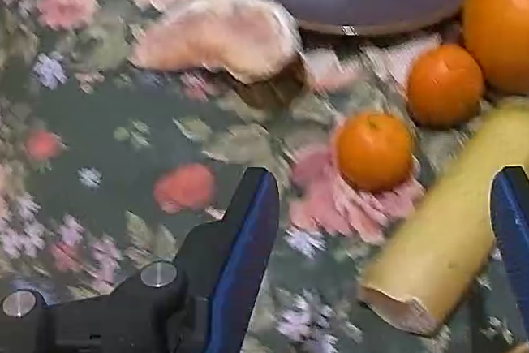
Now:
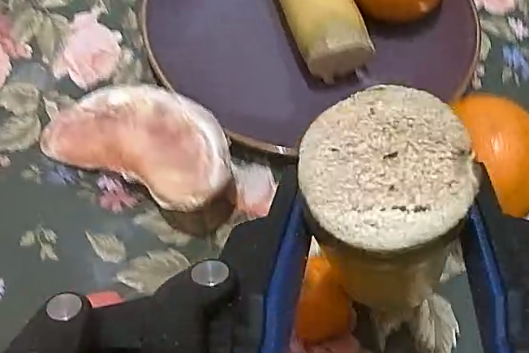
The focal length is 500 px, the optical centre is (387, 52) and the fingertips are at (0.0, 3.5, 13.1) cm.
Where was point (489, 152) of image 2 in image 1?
out of view
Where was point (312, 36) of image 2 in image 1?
out of view
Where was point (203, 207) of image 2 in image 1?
[279, 75]
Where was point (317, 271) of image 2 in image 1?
[379, 124]
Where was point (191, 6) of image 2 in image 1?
out of view
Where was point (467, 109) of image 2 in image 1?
out of view
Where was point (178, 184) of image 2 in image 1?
[256, 58]
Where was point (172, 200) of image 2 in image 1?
[252, 72]
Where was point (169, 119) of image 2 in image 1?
[245, 12]
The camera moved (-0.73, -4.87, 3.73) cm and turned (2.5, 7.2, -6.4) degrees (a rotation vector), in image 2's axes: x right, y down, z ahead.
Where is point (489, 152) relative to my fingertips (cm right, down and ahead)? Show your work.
Same point in image 1: out of view, so can't triangulate
Estimated depth: about 19.2 cm
Right of the camera = (x - centre x) * depth / focal length = (489 - 387) * 19.2 / 500 = 3.9 cm
Down from the camera = (y - centre y) * depth / focal length = (152 - 52) * 19.2 / 500 = 3.8 cm
From the fingertips = (right, down, depth) - fingertips = (3.9, 3.8, 19.2) - (0.0, 3.5, 13.1) = (3.9, 0.3, 6.1) cm
Would closing now pinch that exact spot? no
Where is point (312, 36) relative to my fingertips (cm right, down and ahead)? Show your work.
Same point in image 1: out of view, so can't triangulate
Estimated depth: about 24.8 cm
Right of the camera = (x - centre x) * depth / focal length = (312 - 387) * 24.8 / 500 = -3.7 cm
Down from the camera = (y - centre y) * depth / focal length = (36 - 52) * 24.8 / 500 = -0.8 cm
From the fingertips = (right, down, depth) - fingertips = (-3.7, -0.8, 24.8) - (0.0, 3.5, 13.1) = (-3.7, -4.3, 11.7) cm
Would closing now pinch that exact spot? no
